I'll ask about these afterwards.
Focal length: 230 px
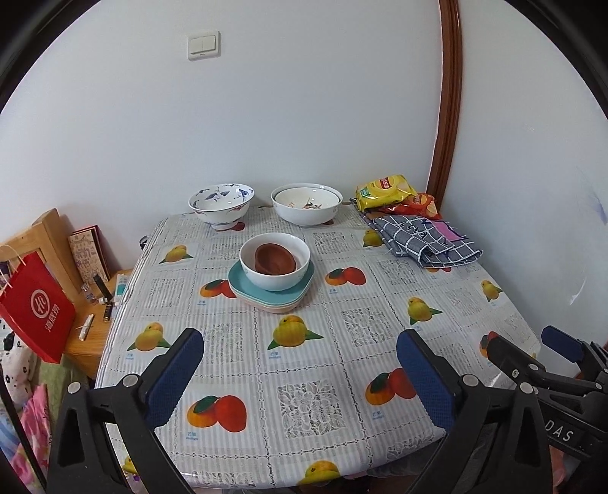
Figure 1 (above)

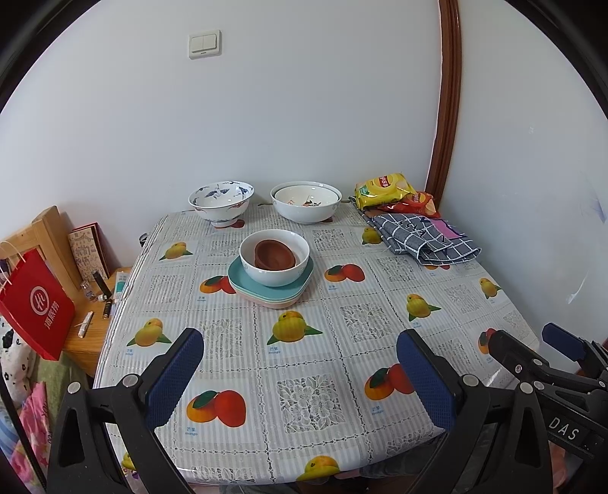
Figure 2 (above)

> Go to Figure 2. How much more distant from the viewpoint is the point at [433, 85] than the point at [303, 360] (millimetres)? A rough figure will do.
228
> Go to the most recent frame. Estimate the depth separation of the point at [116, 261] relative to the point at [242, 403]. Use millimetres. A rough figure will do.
449
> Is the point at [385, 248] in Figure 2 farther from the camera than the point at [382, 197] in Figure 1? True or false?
false
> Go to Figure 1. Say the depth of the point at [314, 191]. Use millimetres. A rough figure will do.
687
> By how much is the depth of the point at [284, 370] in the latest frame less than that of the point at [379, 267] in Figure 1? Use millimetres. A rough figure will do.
187
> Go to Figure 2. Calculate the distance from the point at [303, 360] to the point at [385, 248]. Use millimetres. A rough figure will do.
355
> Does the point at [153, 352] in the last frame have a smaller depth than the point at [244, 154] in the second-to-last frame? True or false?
true
